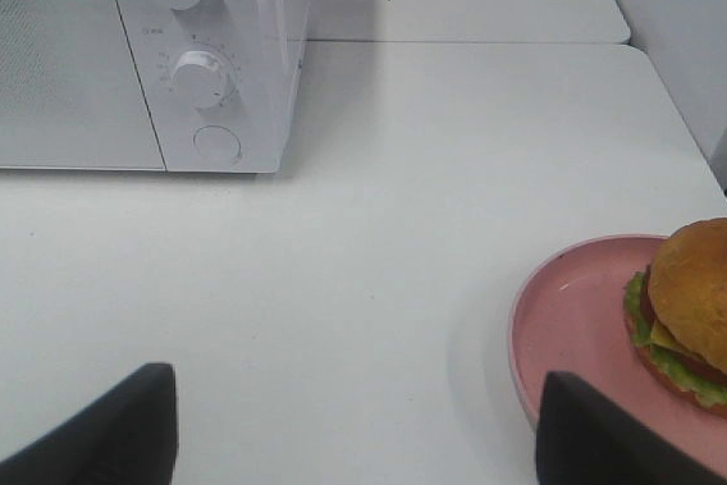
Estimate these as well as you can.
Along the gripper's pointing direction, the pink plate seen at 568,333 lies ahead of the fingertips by 25.9 cm.
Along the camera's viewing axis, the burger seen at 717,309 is 32.0 cm out.
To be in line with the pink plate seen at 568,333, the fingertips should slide 13.6 cm to the right.
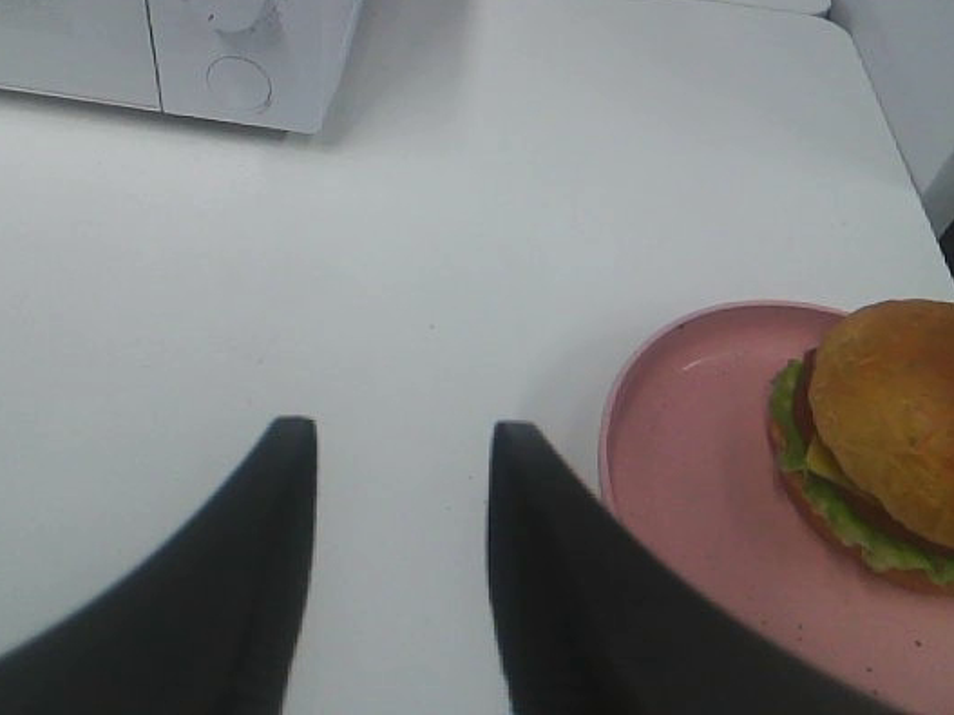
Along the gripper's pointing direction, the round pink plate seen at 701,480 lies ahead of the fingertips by 22.2 cm.
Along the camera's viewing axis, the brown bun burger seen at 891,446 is 32.3 cm out.
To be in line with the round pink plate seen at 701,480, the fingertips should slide 12.8 cm to the right.
